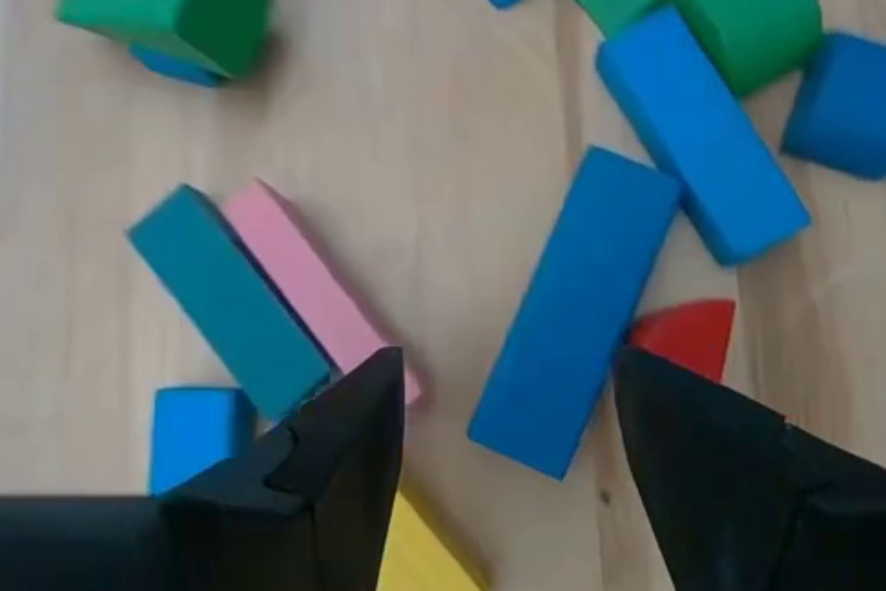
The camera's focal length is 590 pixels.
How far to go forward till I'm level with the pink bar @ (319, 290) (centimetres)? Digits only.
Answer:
5.1
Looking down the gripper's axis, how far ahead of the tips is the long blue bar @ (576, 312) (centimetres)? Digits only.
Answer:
5.3
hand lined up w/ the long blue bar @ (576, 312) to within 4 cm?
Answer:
yep
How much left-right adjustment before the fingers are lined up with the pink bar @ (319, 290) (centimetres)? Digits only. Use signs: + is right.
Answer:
-4.5
